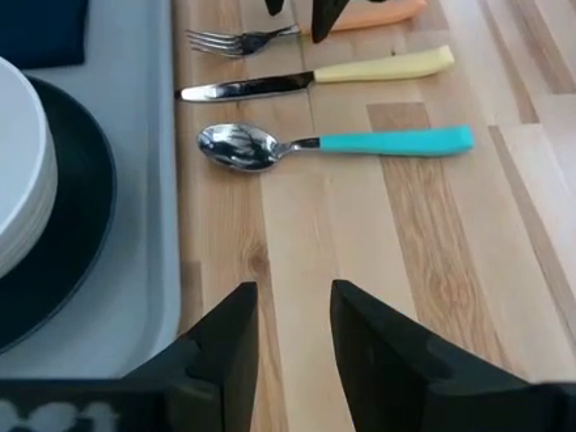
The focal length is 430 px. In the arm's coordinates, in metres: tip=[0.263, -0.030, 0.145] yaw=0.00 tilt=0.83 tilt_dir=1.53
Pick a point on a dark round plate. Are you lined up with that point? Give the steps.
Dark round plate: at (89, 210)
Spot straight below the gripper: (268, 382)
Error right in the image ≈ -0.108 m
Error up in the image ≈ 0.092 m
Image right, in the arm's axes = (cos(yaw), sin(yaw)) = (cos(0.00), sin(0.00)) = (1.000, 0.000)
Image up, in the arm's axes = (-sin(yaw), cos(yaw)) = (0.000, 1.000)
Move = error right × image right + error up × image up = -0.108 × (1.000, 0.000) + 0.092 × (0.000, 1.000) = (-0.108, 0.092) m
Goal = tip + move = (0.263, -0.030) + (-0.108, 0.092) = (0.155, 0.062) m
Distance to move = √((-0.108)² + 0.092²) = 0.142 m
Lined up (within 0.02 m)? 0.142 ≥ 0.02, so no
